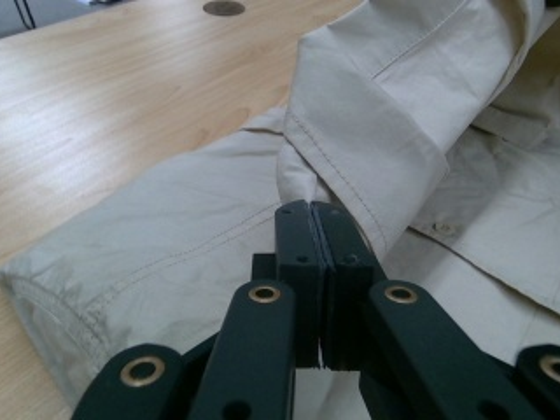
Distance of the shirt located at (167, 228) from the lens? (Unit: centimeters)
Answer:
20.6 cm, roughly.
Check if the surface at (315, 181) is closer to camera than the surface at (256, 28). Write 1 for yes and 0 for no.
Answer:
1
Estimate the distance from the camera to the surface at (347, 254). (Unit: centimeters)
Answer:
Looks like 8.4 cm.
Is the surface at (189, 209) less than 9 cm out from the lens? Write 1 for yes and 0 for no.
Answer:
0
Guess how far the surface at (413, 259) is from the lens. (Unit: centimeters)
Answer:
The camera is 20.5 cm from the surface at (413, 259).
